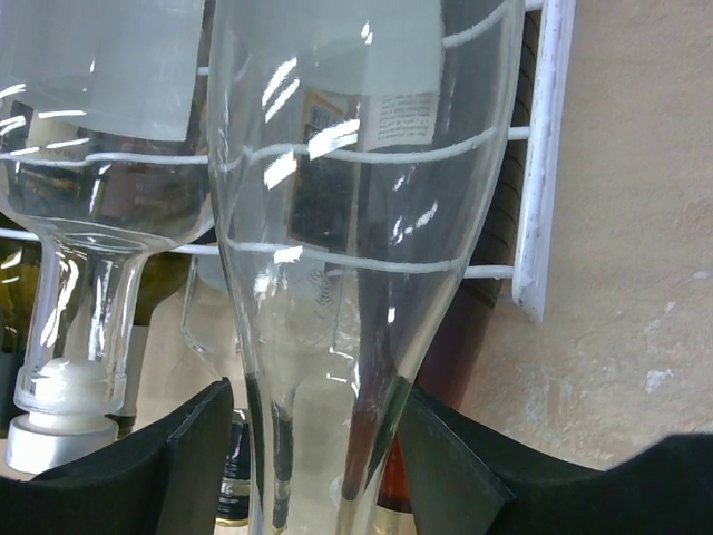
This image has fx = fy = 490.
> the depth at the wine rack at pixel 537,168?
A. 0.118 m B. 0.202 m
A. 0.118 m
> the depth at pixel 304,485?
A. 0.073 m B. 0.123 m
B. 0.123 m
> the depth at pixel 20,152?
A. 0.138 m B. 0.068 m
A. 0.138 m
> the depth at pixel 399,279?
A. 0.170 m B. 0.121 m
B. 0.121 m
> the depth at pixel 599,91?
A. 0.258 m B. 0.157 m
A. 0.258 m
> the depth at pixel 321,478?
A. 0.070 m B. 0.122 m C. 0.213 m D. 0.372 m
B. 0.122 m
